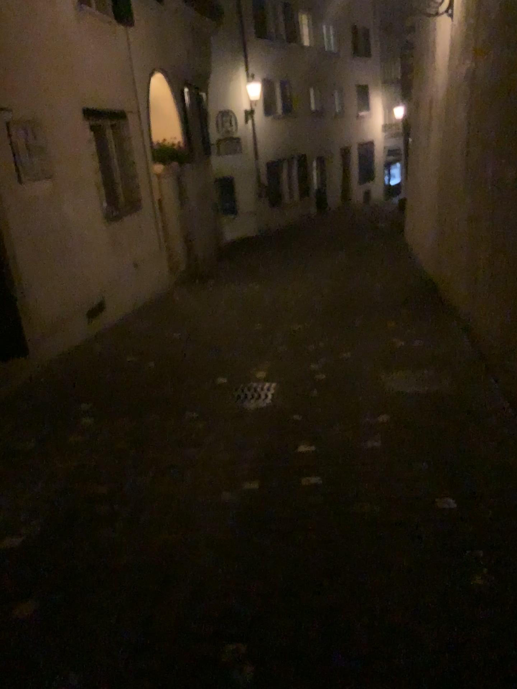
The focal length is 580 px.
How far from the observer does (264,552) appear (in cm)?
249

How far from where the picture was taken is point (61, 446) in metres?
3.75

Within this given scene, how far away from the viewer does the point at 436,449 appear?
3.28 m

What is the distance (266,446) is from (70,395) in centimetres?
200

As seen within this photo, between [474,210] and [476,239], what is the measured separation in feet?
0.82

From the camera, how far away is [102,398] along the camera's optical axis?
4.64 meters

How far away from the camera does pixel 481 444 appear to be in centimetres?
327

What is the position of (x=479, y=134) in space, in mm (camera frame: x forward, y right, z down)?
(4551, 1751, -1597)

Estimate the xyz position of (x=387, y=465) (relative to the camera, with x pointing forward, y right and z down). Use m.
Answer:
(3.15, 0.71, 0.70)

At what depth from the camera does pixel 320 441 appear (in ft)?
11.8

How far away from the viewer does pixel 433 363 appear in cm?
489

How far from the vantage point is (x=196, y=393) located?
15.3 feet

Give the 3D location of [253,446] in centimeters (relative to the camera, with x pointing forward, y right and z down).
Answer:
(360, -3, 69)

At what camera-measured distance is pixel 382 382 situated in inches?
180
